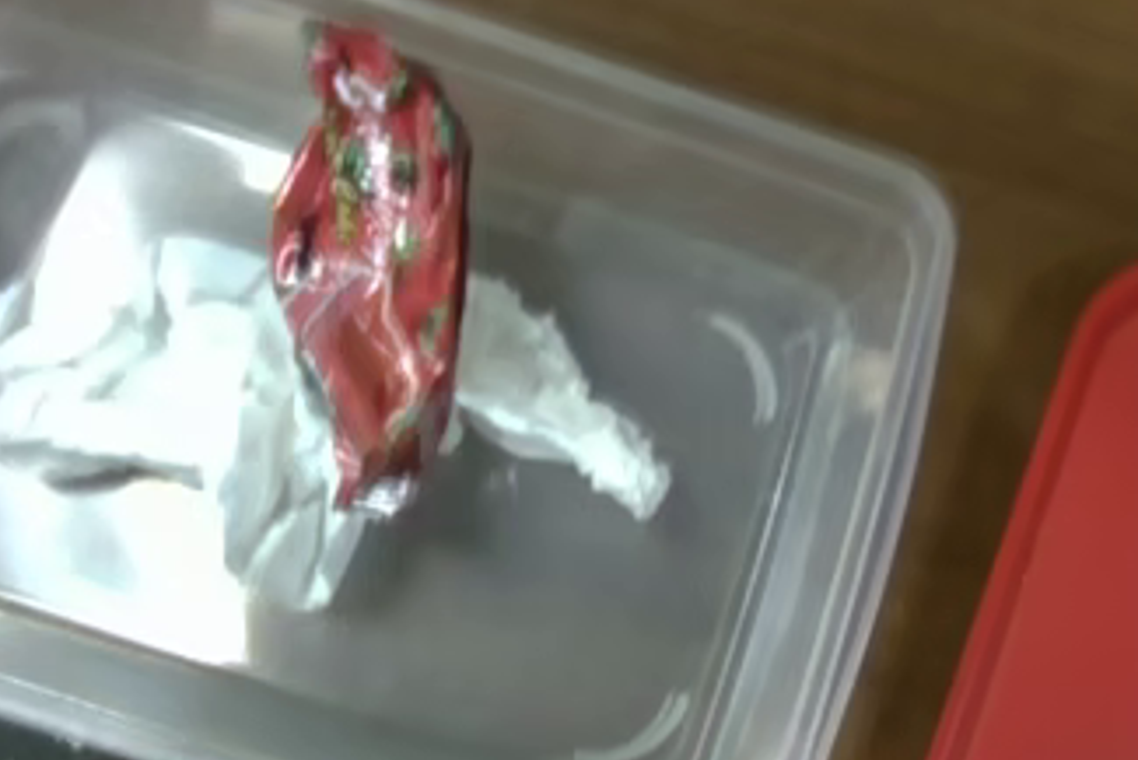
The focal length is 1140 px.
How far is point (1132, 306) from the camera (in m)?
0.384
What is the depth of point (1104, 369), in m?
0.384
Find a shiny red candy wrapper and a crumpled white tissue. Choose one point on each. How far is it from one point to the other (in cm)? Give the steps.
Shiny red candy wrapper: at (372, 246), depth: about 30.7 cm
Crumpled white tissue: at (141, 390), depth: about 32.6 cm
Gap in the image plane: about 8.2 cm
Depth gap = 32.6 - 30.7 = 1.9 cm
Distance = sqrt(gap in the image plane^2 + depth gap^2) = sqrt(8.2^2 + 1.9^2) = 8.4 cm
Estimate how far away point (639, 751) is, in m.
0.339
